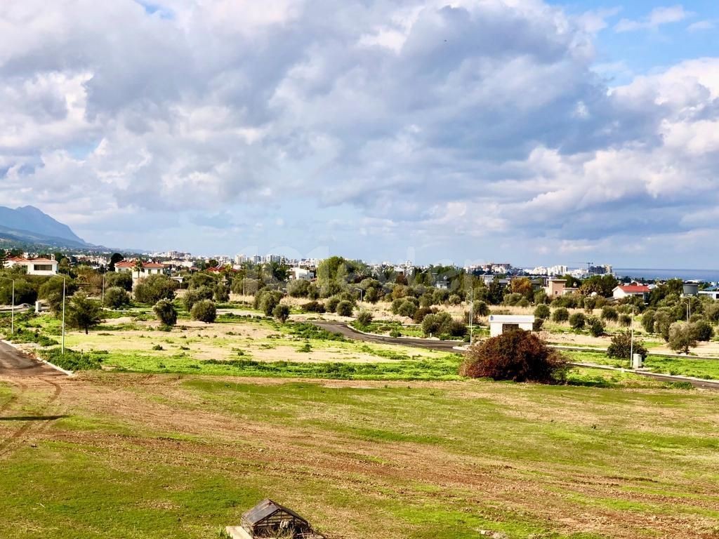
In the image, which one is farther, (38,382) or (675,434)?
(38,382)

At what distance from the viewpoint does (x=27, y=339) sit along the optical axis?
63.7m

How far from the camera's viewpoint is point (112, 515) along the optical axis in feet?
56.5

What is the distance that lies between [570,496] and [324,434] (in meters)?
11.0

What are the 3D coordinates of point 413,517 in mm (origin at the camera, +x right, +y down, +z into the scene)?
(1408, 6421, 17625)

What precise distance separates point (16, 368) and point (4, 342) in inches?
752

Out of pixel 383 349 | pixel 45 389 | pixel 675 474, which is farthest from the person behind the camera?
pixel 383 349

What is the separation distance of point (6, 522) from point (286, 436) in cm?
1209

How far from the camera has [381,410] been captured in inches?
1357

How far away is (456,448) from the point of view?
26.4 m

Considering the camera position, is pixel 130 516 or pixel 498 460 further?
pixel 498 460

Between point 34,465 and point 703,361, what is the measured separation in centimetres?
6205

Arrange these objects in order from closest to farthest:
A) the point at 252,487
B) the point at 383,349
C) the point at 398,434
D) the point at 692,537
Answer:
the point at 692,537, the point at 252,487, the point at 398,434, the point at 383,349

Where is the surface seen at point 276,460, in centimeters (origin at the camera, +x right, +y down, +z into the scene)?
(-282, 654, 2330)

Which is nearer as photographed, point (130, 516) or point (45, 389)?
point (130, 516)

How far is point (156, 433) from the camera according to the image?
26.9 meters

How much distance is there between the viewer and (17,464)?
2178cm

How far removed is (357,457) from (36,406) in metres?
17.0

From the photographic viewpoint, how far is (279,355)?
6062 cm

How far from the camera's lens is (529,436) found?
95.9 ft

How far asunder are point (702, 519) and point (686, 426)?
53.9 ft

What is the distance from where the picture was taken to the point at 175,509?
58.2 ft

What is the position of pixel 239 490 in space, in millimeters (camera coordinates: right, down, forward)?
(-3446, 6340, 19500)
